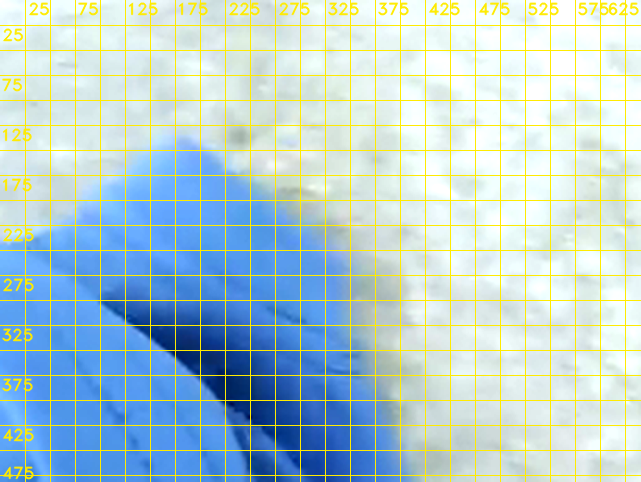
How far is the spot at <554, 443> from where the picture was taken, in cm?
~25.4 cm

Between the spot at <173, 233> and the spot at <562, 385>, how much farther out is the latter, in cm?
~4.5 cm

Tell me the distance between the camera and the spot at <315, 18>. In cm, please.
~26.3 cm

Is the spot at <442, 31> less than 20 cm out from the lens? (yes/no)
No

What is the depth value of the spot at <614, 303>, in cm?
~26.6 cm

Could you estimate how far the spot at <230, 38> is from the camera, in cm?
~25.6 cm

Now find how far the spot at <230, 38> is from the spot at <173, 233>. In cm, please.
~6.2 cm

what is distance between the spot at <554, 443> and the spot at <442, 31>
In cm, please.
~9.8 cm

